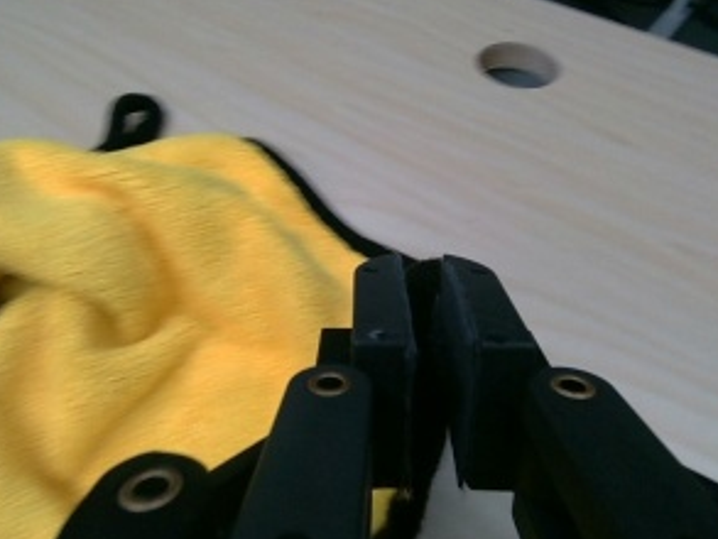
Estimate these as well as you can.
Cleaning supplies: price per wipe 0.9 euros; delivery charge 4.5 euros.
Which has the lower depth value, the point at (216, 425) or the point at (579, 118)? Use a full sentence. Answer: Between the point at (216, 425) and the point at (579, 118), the one that comes first in depth is the point at (216, 425).
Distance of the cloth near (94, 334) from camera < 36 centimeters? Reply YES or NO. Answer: YES.
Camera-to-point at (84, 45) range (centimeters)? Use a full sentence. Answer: The point at (84, 45) has a depth from the camera of 32.6 centimeters.
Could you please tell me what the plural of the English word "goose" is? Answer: The plural is "geese".
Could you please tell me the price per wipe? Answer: The price per wipe is 0.9 euros.
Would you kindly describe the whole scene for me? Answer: A rumpled yellow cloth with a dark border lies on the left side of a light, wood-grained surface. Black gripper jaws reach in from the bottom of the view, close to the cloth's edge. A round hole is visible in the surface towards the top right, with a dark area beyond the corner.
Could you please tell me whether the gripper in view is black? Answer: Yes, it is black.
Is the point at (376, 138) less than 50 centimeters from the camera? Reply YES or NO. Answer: YES.
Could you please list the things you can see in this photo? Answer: I can see a yellow cloth with black edging and a loop, a pale tabletop with a round hole, and the black jaws of a gripper.
